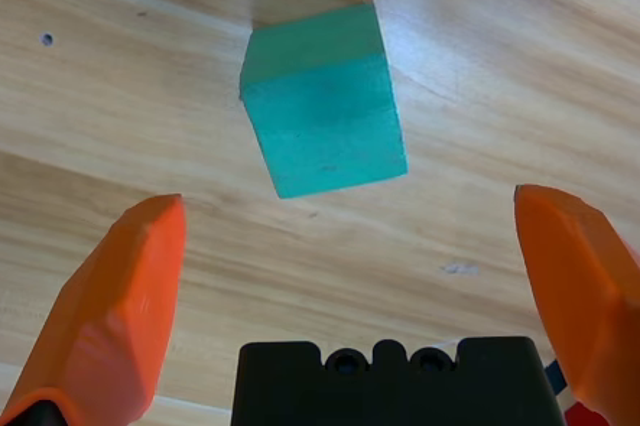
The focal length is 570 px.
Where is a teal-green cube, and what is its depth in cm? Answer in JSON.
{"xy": [314, 80], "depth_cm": 15.1}
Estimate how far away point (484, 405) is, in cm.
6.9
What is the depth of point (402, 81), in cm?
19.5
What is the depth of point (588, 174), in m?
0.218
